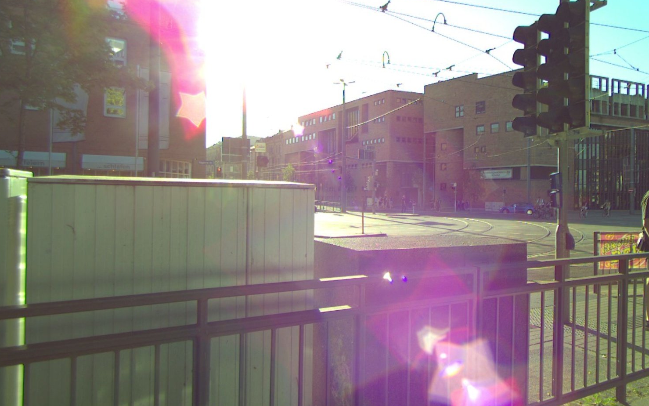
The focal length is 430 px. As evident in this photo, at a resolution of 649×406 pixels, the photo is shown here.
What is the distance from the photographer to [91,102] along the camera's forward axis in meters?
25.4

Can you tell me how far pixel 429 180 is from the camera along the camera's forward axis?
68497 mm

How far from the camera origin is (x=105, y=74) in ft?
42.4

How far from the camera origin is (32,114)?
2410cm

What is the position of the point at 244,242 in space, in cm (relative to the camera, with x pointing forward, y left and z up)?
(1374, 247, -118)

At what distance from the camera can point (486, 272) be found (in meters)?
8.80

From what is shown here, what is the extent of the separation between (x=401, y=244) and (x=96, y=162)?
19.4 meters

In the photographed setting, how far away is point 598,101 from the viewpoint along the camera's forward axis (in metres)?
64.5

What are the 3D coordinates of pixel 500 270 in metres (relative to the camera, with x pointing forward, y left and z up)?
(9.03, -3.74, -1.39)

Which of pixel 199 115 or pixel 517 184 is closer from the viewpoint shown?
pixel 199 115

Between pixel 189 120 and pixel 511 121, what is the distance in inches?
991

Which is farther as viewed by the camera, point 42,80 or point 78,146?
point 78,146

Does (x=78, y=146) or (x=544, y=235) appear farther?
(x=78, y=146)

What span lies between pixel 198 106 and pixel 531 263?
911 inches

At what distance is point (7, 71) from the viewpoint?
38.0ft

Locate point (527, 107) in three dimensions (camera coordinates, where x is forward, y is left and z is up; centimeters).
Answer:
(513, -248, 112)

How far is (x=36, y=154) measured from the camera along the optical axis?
23.9m

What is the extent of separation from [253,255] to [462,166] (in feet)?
218

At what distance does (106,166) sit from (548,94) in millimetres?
26013

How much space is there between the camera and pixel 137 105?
2204 centimetres

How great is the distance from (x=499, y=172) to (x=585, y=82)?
212ft

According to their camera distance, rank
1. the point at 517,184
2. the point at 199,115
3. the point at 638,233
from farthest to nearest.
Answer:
the point at 517,184
the point at 199,115
the point at 638,233

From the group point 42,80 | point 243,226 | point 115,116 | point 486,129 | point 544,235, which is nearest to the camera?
point 42,80
